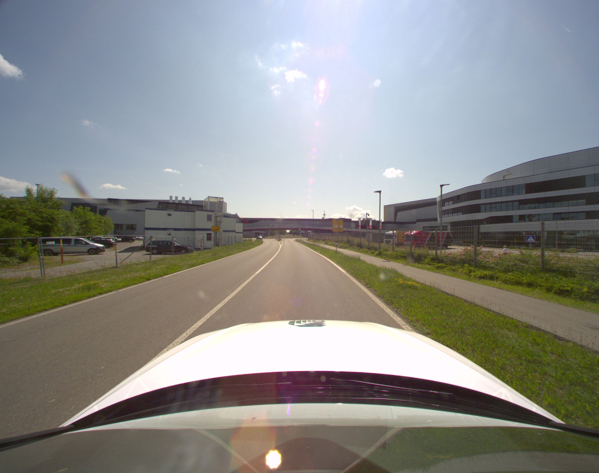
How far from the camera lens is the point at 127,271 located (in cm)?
975

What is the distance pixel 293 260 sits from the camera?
45.0 ft

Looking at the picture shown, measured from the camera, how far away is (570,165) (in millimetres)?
53801

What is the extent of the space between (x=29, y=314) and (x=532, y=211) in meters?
83.9

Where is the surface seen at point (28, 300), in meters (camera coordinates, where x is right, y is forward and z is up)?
(-6.51, 5.31, -1.52)

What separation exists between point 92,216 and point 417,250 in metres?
51.6

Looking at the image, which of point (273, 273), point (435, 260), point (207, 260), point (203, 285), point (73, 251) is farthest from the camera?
point (73, 251)

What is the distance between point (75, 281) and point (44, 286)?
2.50 feet

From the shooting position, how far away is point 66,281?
27.2ft

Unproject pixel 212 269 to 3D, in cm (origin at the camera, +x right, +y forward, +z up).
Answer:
(-434, 1063, -162)

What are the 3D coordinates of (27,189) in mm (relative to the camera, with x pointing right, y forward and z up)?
(-32429, 26300, 5250)

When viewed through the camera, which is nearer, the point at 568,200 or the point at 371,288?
the point at 371,288

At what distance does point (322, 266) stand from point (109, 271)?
10055 millimetres

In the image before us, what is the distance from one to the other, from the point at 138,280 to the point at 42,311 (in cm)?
316

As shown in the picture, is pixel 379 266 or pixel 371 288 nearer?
pixel 371 288

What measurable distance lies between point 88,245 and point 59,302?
25.6m

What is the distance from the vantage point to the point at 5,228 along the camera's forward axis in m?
19.3

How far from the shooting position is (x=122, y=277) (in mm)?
8055

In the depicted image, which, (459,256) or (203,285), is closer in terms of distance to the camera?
(203,285)

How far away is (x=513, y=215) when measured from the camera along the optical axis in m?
61.1

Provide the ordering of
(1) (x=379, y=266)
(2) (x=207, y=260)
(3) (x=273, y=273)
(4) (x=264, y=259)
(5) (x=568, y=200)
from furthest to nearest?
(5) (x=568, y=200) → (4) (x=264, y=259) → (2) (x=207, y=260) → (1) (x=379, y=266) → (3) (x=273, y=273)

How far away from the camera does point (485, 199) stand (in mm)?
66073

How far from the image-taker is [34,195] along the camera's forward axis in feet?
87.1
